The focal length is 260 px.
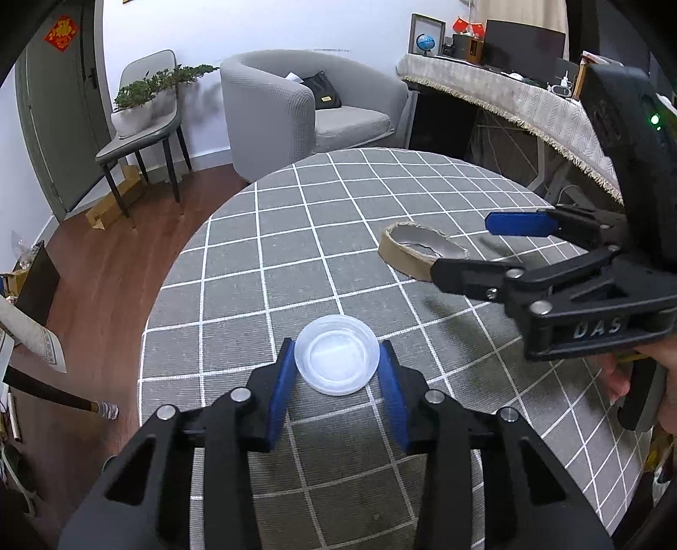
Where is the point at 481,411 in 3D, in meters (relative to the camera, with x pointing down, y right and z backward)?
(0.068, 0.075, -0.108)

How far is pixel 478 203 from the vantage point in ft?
0.770

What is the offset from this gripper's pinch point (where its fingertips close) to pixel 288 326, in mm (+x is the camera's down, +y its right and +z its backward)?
(-10, -26, -6)

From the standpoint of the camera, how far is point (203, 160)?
130.3cm

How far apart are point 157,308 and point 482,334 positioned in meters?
0.204

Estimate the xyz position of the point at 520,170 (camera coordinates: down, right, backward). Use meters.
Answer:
(-0.594, 0.989, -1.050)

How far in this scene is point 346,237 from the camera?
0.184m

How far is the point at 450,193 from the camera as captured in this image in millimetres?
242

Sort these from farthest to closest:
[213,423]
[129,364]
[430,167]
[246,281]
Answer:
[129,364] → [430,167] → [246,281] → [213,423]

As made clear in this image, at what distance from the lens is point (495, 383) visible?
0.117 meters

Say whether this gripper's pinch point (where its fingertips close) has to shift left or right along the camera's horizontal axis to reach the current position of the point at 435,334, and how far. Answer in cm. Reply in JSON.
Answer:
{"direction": "right", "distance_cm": 5.6}

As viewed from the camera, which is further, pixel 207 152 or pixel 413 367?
pixel 207 152

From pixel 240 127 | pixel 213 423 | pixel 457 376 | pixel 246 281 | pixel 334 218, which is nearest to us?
pixel 213 423

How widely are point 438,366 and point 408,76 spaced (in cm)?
161.2

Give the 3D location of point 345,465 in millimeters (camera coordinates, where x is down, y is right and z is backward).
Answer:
(81, 4, -92)

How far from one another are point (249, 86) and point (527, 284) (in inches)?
35.96

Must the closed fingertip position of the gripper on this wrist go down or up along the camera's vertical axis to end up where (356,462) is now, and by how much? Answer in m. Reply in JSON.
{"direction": "down", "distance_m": 0.045}

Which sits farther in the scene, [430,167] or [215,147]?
[215,147]

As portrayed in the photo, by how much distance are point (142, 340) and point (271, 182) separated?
0.176 m

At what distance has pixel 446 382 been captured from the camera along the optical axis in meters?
0.119

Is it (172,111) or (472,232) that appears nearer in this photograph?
(472,232)

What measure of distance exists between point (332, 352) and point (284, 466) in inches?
2.31

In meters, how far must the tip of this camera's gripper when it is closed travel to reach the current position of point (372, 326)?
0.024

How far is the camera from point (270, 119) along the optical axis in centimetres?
68.6

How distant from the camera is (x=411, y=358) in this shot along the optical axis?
0.420ft

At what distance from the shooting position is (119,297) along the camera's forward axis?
0.731m

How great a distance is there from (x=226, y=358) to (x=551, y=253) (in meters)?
0.291
